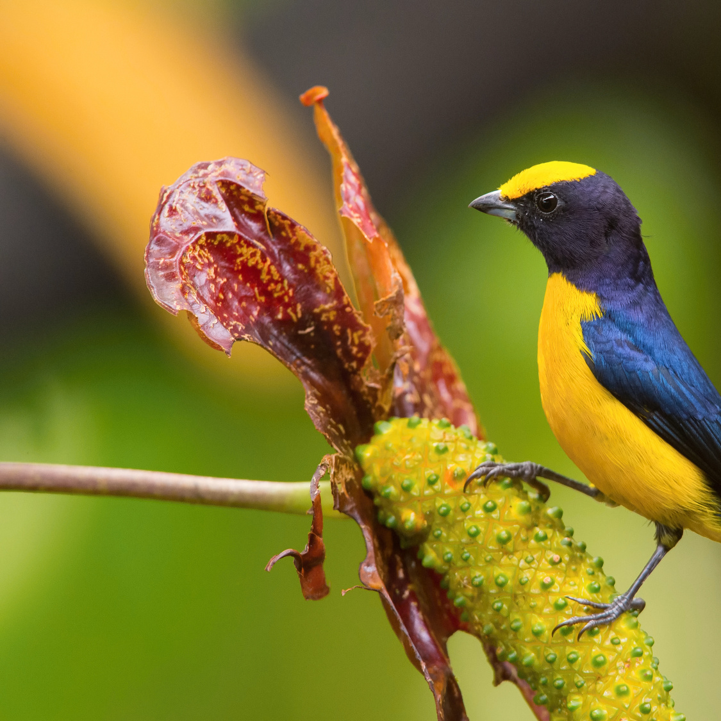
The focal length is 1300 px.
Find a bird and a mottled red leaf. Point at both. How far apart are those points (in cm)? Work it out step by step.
Bird: at (630, 384), depth ≈ 24.0 cm
Mottled red leaf: at (390, 293), depth ≈ 22.0 cm
Gap across the image ≈ 4.6 cm
Depth gap = 24.0 - 22.0 = 2.0 cm
Total distance = sqrt(gap across the image^2 + depth gap^2) = sqrt(4.6^2 + 2.0^2) = 5.0 cm
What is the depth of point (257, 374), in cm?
33.7
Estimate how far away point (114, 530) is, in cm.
29.5
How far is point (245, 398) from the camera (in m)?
0.334
